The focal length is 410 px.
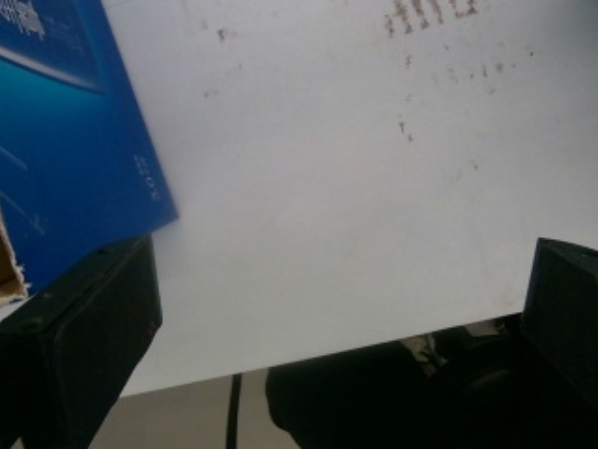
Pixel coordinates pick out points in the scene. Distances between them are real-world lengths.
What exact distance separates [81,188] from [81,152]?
22 mm

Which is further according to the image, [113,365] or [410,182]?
[410,182]

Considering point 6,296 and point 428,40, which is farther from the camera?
point 428,40

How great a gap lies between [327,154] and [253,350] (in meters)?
0.171

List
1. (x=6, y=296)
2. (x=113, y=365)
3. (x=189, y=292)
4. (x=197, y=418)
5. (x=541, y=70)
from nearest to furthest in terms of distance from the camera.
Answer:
1. (x=113, y=365)
2. (x=6, y=296)
3. (x=541, y=70)
4. (x=189, y=292)
5. (x=197, y=418)

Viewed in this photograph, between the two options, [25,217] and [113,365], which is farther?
[25,217]

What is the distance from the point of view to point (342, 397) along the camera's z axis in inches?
16.40

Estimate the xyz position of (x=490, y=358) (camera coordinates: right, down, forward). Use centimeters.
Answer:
(26.9, 18.8, 56.6)

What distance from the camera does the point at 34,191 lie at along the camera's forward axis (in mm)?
175

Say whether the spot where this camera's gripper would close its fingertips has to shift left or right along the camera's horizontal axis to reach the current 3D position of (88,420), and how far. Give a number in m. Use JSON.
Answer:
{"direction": "left", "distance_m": 0.046}

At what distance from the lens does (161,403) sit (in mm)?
1113

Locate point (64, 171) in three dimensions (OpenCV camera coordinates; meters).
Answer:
(-0.115, -0.026, 0.198)

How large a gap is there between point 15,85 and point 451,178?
0.269m

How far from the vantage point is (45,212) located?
0.179m

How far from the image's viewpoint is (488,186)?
0.980 feet

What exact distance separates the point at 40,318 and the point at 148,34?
11.06 inches

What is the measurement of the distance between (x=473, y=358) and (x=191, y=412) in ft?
2.728

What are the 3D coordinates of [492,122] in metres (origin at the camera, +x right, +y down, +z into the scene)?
(0.139, -0.073, 0.289)

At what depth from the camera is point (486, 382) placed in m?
0.550

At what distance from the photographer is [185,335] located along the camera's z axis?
1.107ft

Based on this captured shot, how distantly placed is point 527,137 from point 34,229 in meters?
0.308

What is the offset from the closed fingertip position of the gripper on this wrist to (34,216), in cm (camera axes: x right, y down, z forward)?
(-12.2, -1.1, 5.8)

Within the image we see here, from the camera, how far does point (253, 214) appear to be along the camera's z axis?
31.4 centimetres

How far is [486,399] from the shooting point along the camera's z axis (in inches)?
21.80

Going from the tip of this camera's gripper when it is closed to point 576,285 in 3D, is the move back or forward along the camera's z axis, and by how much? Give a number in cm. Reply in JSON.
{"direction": "back", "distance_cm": 3.6}

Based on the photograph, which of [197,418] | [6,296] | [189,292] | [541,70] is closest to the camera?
[6,296]

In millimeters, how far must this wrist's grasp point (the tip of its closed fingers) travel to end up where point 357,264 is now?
208
